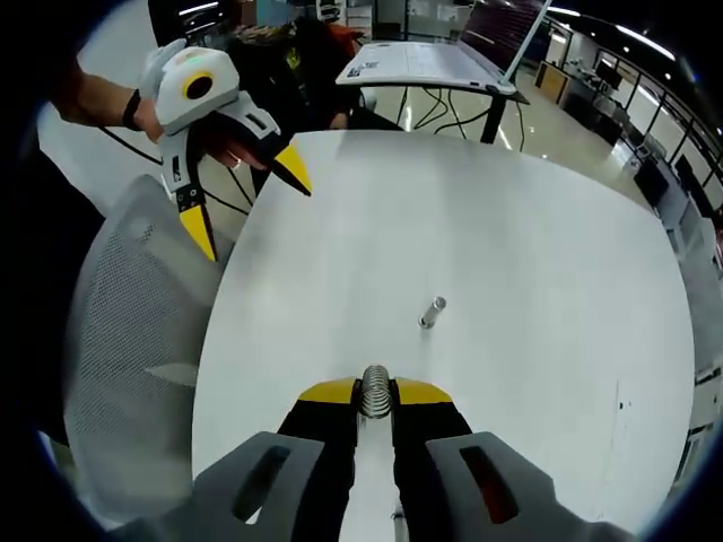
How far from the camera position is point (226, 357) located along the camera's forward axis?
22.5cm

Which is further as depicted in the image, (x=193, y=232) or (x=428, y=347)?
(x=428, y=347)

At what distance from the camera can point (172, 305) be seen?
222 mm

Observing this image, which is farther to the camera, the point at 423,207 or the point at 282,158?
the point at 423,207

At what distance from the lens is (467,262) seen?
0.883ft

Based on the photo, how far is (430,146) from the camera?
376 mm

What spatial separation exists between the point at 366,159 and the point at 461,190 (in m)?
0.16

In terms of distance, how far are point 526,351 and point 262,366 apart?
290 mm

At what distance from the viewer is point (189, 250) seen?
0.797 feet

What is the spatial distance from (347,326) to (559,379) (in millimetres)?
261

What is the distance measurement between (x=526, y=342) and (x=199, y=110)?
0.40m

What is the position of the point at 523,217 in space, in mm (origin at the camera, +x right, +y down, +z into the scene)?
(230, -88, 301)

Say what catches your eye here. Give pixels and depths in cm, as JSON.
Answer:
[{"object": "coil spring", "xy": [375, 387], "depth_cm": 10.9}]

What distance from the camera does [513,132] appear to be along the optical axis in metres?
1.71

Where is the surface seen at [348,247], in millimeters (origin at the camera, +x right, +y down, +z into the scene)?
(-27, -33, 282)

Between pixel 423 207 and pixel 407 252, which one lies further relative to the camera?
pixel 423 207

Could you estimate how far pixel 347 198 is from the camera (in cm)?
31.9

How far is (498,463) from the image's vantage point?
1.64 inches
